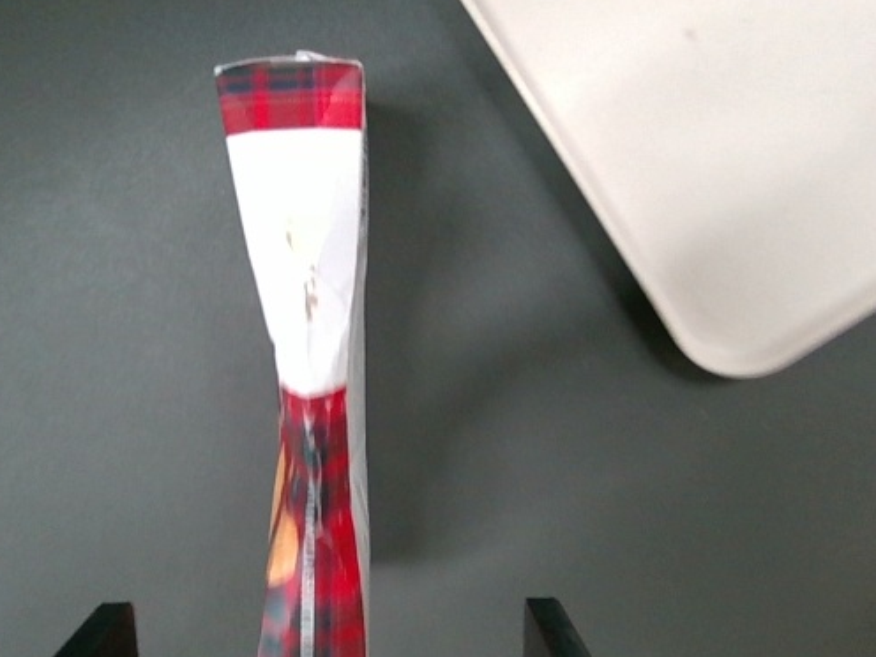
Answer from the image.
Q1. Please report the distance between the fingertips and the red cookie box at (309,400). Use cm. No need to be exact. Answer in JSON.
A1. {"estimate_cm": 6}

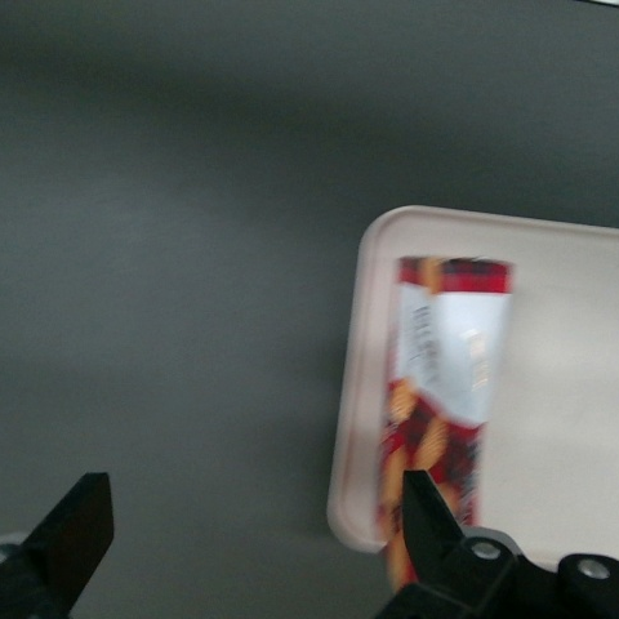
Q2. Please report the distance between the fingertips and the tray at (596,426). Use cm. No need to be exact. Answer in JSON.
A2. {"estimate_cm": 34}

